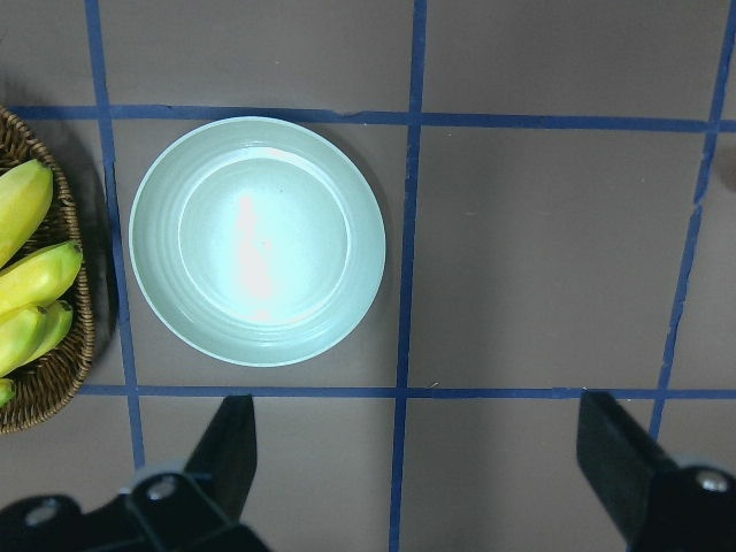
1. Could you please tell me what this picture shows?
A pale green plate sits on a grey surface marked with a grid of blue lines, with part of a wicker basket of bananas at the left and two dark gripper fingers at the bottom.
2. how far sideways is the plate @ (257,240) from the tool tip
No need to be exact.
Roughly 11 cm left for the plate @ (257,240).
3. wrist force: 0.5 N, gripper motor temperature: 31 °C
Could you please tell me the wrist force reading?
0.5 N
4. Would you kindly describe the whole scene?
The camera looks down at a grey surface divided by blue lines into a grid, with an empty pale green plate in one of the squares. A wicker basket holding greenish-yellow bananas is partly in view at the left edge. Two dark gripper fingers reach in from the bottom corners.
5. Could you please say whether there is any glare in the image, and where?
Yes, a pinkish-white glare on the plate.
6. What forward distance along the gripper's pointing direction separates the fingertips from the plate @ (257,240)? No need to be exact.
Close to 28 cm.
